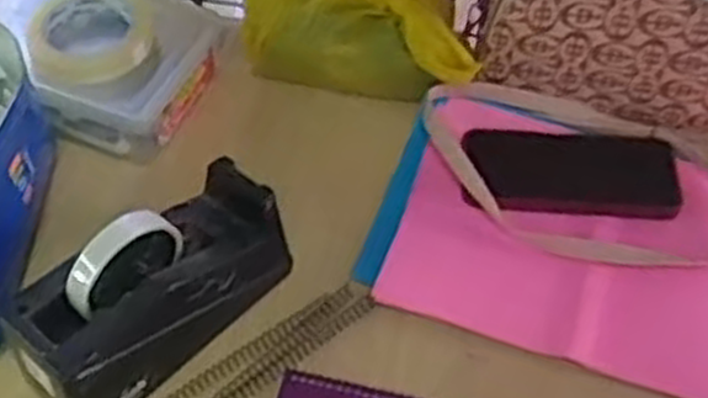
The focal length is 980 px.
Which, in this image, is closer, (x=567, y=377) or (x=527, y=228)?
(x=567, y=377)

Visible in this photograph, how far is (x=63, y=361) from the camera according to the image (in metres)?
0.60

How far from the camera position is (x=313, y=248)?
105.0 centimetres

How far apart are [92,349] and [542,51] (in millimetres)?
456

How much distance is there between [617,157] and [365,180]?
27.4 centimetres

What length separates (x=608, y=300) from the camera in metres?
0.77

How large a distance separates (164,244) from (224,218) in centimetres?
7.4

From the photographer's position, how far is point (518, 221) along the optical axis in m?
0.80

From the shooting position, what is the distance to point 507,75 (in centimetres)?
87.2

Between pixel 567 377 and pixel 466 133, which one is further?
pixel 466 133

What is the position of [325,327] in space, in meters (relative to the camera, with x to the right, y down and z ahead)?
(-0.022, 0.095, 0.731)

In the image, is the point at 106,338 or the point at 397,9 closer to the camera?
the point at 106,338

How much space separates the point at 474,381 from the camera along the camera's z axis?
2.329ft

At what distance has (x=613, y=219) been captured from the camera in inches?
31.81

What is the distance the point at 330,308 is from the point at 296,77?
0.825 feet

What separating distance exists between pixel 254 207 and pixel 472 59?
0.803 ft

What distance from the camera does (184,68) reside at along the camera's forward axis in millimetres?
865

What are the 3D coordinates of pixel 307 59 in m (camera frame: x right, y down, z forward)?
(-0.042, -0.123, 0.864)

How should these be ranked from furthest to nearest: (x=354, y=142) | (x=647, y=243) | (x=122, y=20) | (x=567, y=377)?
(x=354, y=142), (x=122, y=20), (x=647, y=243), (x=567, y=377)

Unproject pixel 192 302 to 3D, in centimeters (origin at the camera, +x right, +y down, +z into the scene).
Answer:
(-11.1, 7.1, 66.8)

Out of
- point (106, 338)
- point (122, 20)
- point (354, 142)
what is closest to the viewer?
point (106, 338)

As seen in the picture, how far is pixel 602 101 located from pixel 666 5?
4.21 inches

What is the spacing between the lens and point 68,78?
2.673 feet
